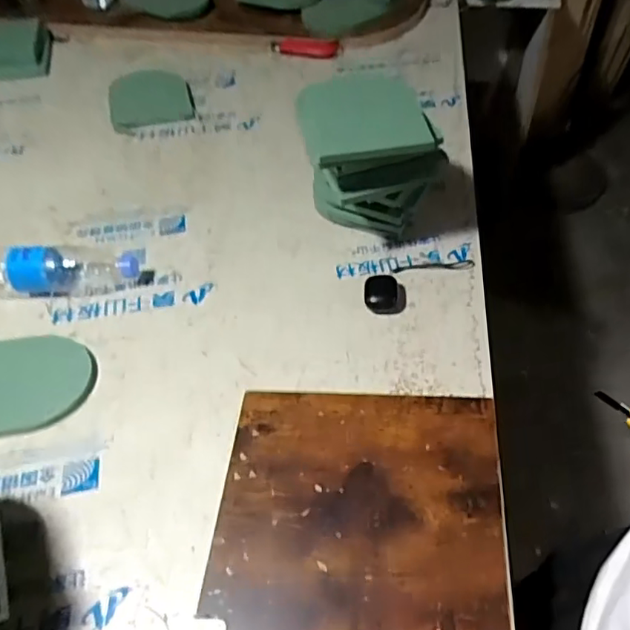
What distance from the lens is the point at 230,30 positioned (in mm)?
1380

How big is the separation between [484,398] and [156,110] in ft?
2.91

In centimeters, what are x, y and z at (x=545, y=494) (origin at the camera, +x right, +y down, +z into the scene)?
(61.1, 47.7, 137.8)

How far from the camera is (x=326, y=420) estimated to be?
70.6cm

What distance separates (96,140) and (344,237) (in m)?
0.51

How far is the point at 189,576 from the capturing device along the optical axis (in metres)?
0.60

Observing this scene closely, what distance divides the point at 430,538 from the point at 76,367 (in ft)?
1.67

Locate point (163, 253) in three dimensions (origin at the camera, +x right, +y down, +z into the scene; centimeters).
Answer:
(-22.2, -8.7, 93.7)

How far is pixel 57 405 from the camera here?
0.77 metres

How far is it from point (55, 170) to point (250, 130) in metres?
0.34

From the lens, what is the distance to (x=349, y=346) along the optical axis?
2.567ft

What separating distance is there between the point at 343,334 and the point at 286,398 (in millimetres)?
127

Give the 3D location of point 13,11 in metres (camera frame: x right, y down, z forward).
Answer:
(-0.642, -0.654, 1.473)

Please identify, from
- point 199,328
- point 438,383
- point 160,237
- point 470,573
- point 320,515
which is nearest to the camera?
point 470,573

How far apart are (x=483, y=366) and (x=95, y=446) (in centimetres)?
50.0

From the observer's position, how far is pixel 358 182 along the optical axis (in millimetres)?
827

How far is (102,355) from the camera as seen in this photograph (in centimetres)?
81.7

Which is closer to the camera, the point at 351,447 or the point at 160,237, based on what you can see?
the point at 351,447

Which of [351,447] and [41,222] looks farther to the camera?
[41,222]

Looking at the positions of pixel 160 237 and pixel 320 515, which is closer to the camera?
pixel 320 515

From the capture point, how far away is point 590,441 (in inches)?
54.55

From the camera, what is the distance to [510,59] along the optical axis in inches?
80.71

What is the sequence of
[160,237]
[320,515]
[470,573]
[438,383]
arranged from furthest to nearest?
[160,237] → [438,383] → [320,515] → [470,573]
